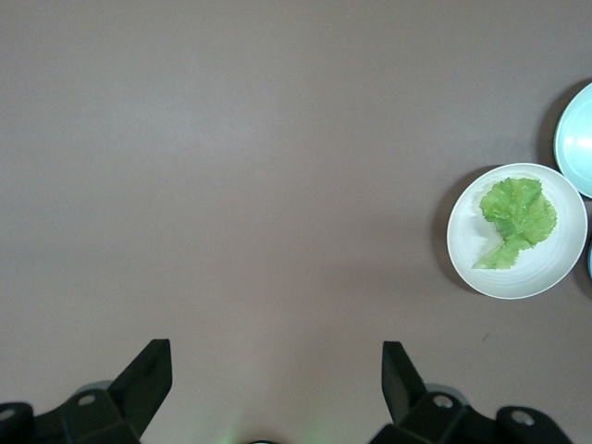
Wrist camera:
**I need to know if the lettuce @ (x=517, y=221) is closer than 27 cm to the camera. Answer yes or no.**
No

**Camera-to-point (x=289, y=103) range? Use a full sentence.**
Relative to the camera, point (x=289, y=103) sits at a depth of 58.2 cm.

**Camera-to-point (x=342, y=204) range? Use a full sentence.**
Along the camera's viewing axis, point (x=342, y=204) is 60.7 cm out.

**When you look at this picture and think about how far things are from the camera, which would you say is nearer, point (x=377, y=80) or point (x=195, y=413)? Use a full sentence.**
Weighing point (x=377, y=80) against point (x=195, y=413) for camera distance, the nearer is point (x=377, y=80).

